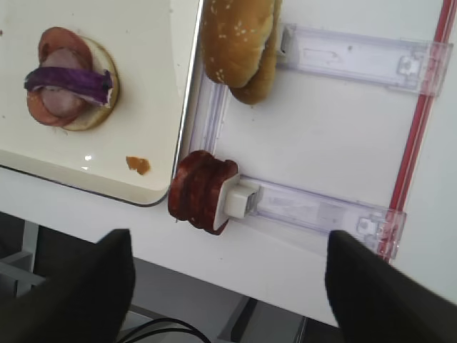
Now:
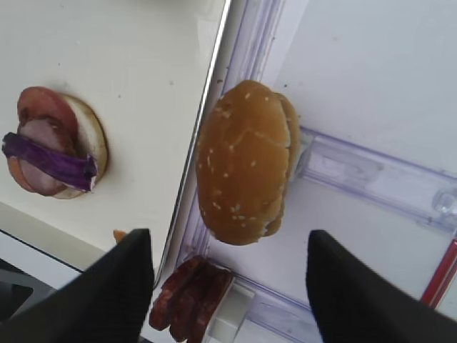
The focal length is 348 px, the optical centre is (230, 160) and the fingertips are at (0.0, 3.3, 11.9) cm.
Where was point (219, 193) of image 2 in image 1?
[223, 24]
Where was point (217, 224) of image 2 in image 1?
[223, 54]
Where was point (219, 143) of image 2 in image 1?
out of view
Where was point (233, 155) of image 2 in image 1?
out of view
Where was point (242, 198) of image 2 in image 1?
[242, 15]
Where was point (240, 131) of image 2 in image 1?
out of view
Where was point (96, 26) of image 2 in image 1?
out of view
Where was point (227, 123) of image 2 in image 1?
out of view
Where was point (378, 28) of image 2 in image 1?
out of view
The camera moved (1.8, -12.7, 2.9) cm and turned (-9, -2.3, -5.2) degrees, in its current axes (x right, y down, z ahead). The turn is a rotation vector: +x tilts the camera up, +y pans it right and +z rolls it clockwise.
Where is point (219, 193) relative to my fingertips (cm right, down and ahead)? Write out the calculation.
In image 1: (223, 24)
Lens distortion: small
With the camera's turn undone = (223, 24) rotated by (9, 2.3, 5.2) degrees = (253, -43)
Shift in y = -43 − 193 = -236 px
Pixels from centre = -43 − 160 = -203 px
Depth = (focal length × move down − pixels from centre × move ahead) / shift = (348 × (-12.7) − (-203) × 2.9) / (-236) = (-4419.6 − (-588.7)) / (-236) = -3830.9 / (-236) = 16.2 cm
Right of the camera = (x − centre x) × depth / focal length = (219 − 230) × 16.2 / 348 = -0.5 cm
Down from the camera = (y − centre y) × depth / focal length = (193 − 160) × 16.2 / 348 = 1.5 cm
From the fingertips = (right, down, depth) − fingertips = (-0.5, 1.5, 16.2) − (0.0, 3.3, 11.9) = (-0.5, -1.8, 4.3) cm
Between the fingers? no
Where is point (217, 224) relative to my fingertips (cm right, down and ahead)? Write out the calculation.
In image 1: (223, 54)
Lens distortion: small
With the camera's turn undone = (223, 54) rotated by (9, 2.3, 5.2) degrees = (250, -9)
Shift in y = -9 − 224 = -233 px
Pixels from centre = -9 − 160 = -169 px
Depth = (focal length × move down − pixels from centre × move ahead) / shift = (348 × (-12.7) − (-169) × 2.9) / (-233) = (-4419.6 − (-490.1)) / (-233) = -3929.5 / (-233) = 16.9 cm
Right of the camera = (x − centre x) × depth / focal length = (217 − 230) × 16.9 / 348 = -0.6 cm
Down from the camera = (y − centre y) × depth / focal length = (224 − 160) × 16.9 / 348 = 3.1 cm
From the fingertips = (right, down, depth) − fingertips = (-0.6, 3.1, 16.9) − (0.0, 3.3, 11.9) = (-0.6, -0.2, 5.0) cm
Between the fingers? no
